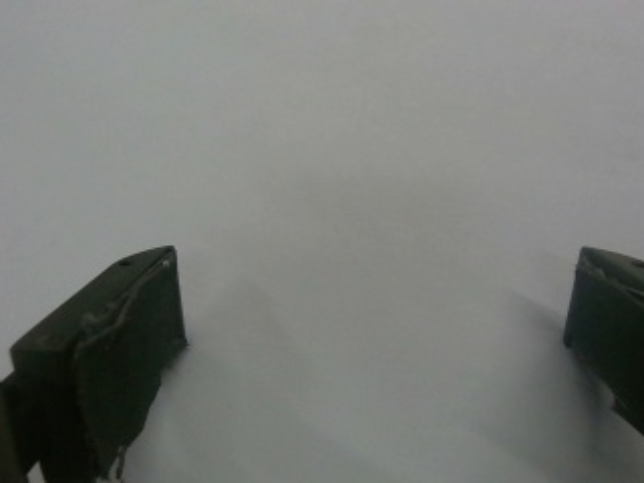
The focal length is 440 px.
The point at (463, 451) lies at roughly 9.3 centimeters from the camera.
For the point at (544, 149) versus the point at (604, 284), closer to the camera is the point at (604, 284).
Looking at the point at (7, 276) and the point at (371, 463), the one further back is the point at (7, 276).
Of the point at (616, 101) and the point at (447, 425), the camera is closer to the point at (447, 425).
